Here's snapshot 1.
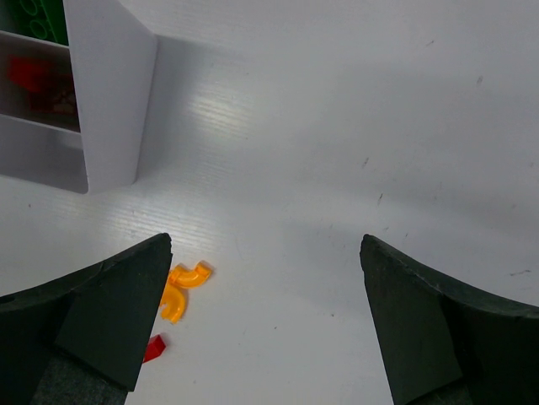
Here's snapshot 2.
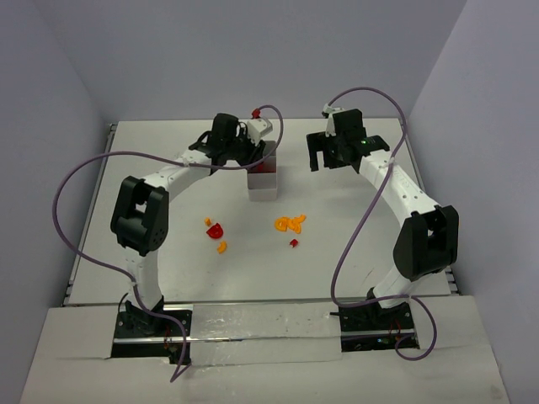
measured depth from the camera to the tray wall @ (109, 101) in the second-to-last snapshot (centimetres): 24.0
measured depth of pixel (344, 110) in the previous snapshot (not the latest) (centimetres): 29.8
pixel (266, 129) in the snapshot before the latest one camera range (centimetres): 30.4
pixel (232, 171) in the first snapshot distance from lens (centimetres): 31.2
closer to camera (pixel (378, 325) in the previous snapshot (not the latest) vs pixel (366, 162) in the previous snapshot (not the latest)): pixel (378, 325) in the previous snapshot (not the latest)
